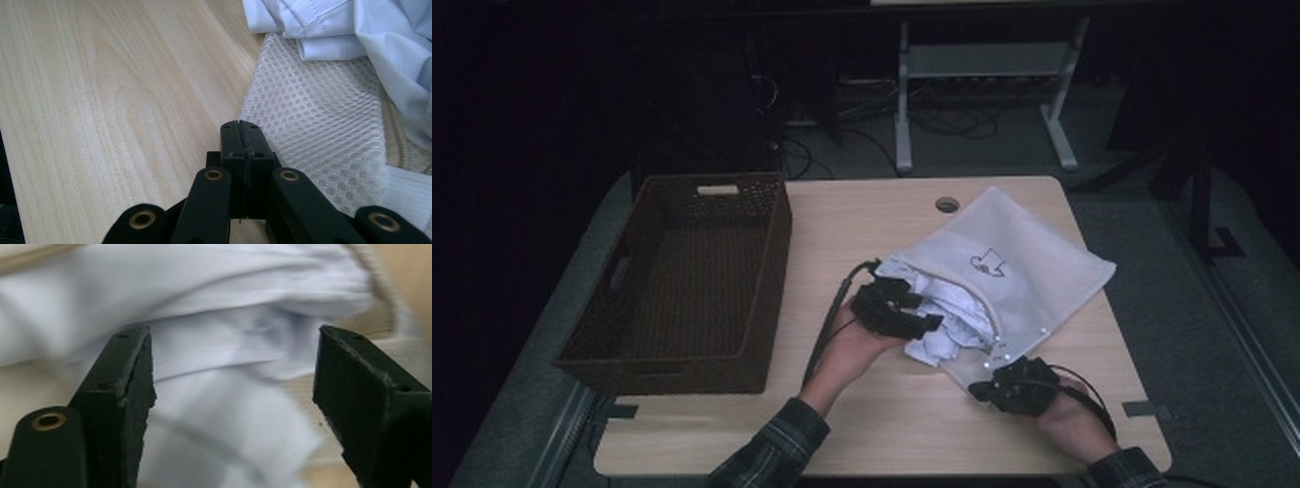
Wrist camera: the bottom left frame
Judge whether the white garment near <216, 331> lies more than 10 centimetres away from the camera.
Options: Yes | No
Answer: Yes
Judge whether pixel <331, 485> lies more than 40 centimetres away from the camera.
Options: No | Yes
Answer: No
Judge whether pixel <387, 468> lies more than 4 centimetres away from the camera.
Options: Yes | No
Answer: Yes
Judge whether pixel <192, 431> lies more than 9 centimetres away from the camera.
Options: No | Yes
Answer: Yes
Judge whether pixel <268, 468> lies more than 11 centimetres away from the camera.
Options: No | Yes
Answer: Yes
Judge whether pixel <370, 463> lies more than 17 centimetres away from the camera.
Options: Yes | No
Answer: No
